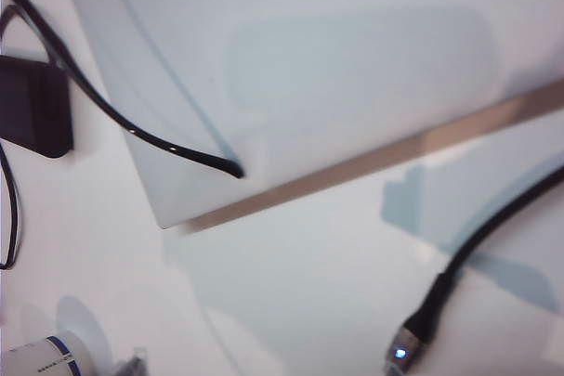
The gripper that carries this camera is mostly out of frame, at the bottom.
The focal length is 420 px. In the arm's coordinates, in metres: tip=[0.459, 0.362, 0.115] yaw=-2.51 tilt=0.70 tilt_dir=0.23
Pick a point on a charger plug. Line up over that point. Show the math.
Charger plug: pixel (405, 350)
Where the gripper would land: (403, 261)
Offset right in the picture ≈ 0.006 m
Offset up in the picture ≈ -0.031 m
Picture right, in the arm's axes = (cos(yaw), sin(yaw)) = (cos(-2.51), sin(-2.51)) = (-0.807, -0.590)
Picture up, in the arm's axes = (-sin(yaw), cos(yaw)) = (0.590, -0.807)
Move = offset right × picture right + offset up × picture up = 0.006 × (-0.807, -0.590) + (-0.031) × (0.590, -0.807) = (-0.023, 0.021) m
New position = tip + move = (0.459, 0.362) + (-0.023, 0.021) = (0.436, 0.383) m
Length of the move = √((-0.023)² + 0.021²) = 0.031 m
Lined up before the move (within 0.02 m)? 0.031 ≥ 0.02, so no
